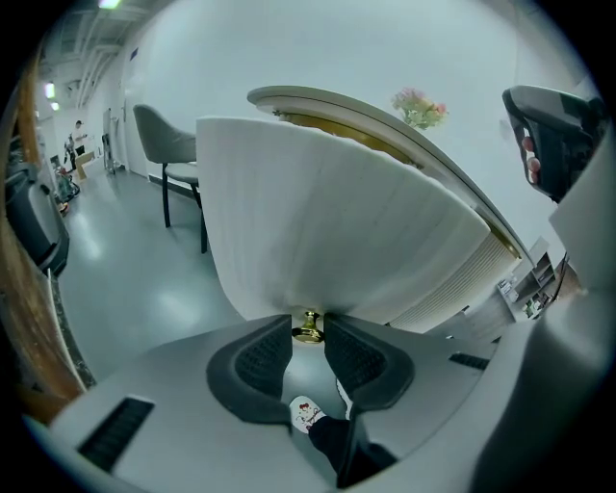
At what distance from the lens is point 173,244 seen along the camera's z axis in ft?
2.596

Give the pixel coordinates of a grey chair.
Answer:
(164, 144)

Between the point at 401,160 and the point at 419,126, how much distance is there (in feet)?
1.582

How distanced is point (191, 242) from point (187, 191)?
30.04 inches

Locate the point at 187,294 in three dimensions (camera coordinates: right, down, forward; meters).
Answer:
(-0.622, 0.258, 0.610)

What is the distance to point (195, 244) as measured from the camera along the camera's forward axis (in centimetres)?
84.7

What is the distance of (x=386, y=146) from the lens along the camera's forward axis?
0.701ft

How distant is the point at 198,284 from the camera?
0.665 meters

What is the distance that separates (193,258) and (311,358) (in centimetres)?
87.2

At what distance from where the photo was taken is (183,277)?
2.167 feet

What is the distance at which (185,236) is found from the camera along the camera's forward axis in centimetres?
86.7

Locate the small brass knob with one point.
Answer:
(308,330)

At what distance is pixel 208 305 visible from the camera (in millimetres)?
611

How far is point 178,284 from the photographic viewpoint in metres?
0.625

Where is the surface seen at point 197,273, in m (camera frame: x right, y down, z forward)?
(-0.619, 0.167, 0.705)

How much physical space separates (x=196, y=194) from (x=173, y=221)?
0.299 meters
